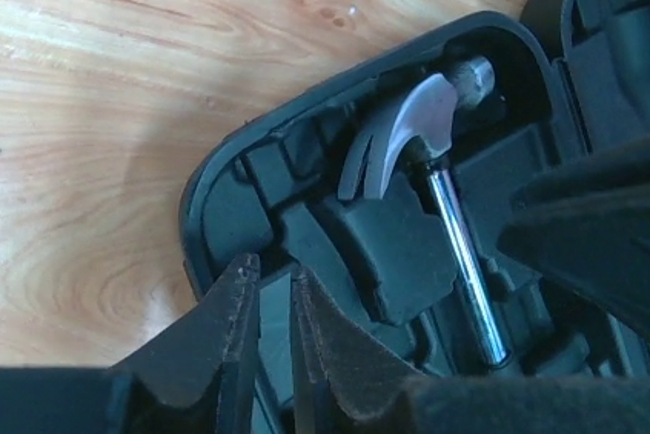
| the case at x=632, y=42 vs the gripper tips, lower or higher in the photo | higher |
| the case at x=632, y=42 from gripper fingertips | 20 centimeters |
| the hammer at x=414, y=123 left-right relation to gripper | right |
